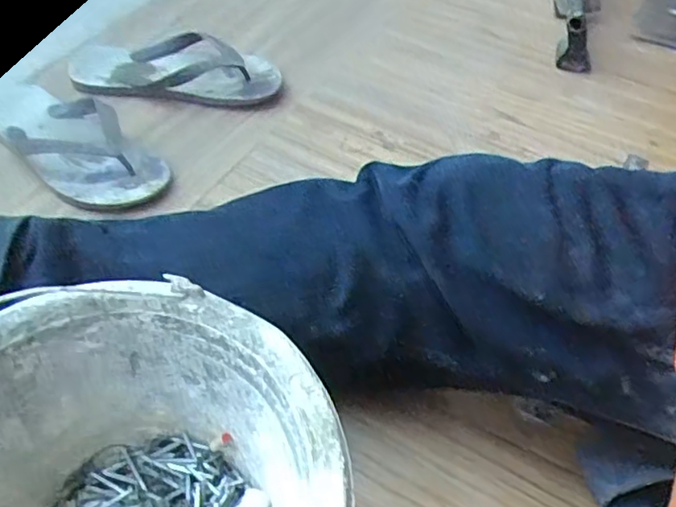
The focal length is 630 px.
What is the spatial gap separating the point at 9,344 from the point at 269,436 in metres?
0.162

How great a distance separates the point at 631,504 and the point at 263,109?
52.8cm

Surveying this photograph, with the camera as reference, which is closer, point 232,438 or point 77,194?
point 232,438

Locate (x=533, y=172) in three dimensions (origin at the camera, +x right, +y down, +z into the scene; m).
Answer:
(0.126, -0.052, 0.407)

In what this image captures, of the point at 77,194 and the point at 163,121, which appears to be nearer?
the point at 77,194

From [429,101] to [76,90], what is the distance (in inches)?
16.41

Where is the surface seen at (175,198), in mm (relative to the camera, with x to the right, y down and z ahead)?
(-165, -56, 642)

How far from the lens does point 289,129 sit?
708 millimetres

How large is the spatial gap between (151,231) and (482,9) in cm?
63.1

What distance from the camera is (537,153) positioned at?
2.368 feet

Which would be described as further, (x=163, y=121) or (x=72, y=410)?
(x=163, y=121)

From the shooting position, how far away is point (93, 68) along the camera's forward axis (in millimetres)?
737

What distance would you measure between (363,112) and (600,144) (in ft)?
0.897

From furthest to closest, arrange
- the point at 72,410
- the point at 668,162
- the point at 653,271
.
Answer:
the point at 668,162, the point at 72,410, the point at 653,271

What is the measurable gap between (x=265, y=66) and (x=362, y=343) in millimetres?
454

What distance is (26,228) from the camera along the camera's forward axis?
47.7 cm

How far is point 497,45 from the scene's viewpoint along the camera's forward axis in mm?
842

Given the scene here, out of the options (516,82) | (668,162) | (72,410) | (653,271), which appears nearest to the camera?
(653,271)

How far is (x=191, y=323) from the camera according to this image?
0.385m

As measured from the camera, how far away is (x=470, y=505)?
0.458 m

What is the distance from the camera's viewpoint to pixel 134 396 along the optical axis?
16.88 inches

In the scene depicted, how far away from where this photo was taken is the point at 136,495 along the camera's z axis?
0.439m

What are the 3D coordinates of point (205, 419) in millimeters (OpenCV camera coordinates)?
(-91, 114, 433)
